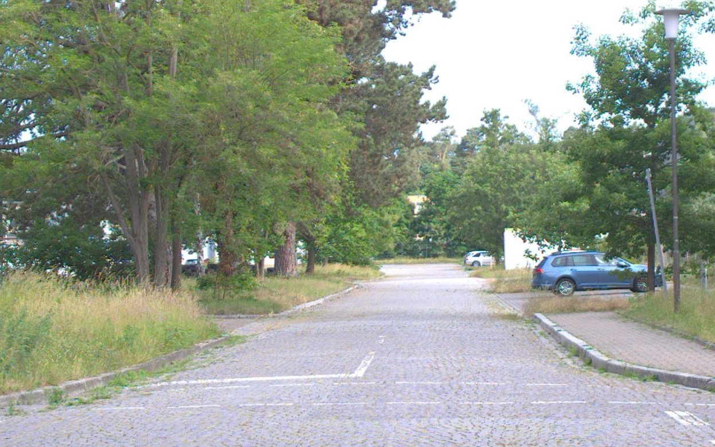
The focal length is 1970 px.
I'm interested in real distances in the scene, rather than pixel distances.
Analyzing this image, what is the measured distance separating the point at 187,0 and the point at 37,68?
17.6 feet

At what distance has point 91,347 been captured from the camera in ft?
78.2

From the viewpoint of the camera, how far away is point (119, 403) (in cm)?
2047

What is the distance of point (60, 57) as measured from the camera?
55.1 m

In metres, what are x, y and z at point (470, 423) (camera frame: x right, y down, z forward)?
(0.96, 1.70, 16.77)

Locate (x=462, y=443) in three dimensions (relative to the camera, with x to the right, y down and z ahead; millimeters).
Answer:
(811, 1681, 15153)

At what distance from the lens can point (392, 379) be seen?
22.7 m

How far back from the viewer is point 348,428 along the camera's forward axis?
53.8 feet

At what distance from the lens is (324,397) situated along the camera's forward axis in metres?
20.1

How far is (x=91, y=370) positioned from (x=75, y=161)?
26160mm

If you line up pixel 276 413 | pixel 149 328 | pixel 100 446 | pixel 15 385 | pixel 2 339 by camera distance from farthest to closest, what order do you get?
pixel 149 328
pixel 2 339
pixel 15 385
pixel 276 413
pixel 100 446

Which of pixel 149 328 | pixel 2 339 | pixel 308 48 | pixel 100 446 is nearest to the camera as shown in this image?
pixel 100 446

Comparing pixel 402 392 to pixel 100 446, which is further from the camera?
pixel 402 392

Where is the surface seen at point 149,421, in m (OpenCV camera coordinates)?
(-1.85, 1.75, 17.57)

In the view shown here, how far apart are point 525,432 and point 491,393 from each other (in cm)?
466

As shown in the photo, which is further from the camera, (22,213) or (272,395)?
(22,213)

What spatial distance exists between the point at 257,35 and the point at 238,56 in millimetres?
713

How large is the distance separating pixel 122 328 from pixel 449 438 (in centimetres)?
1294

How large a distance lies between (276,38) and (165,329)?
60.1 ft

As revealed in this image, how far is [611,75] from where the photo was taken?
46.9 meters

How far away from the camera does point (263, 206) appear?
49055 mm

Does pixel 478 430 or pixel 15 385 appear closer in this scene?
pixel 478 430

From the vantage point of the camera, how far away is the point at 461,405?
19.1 metres
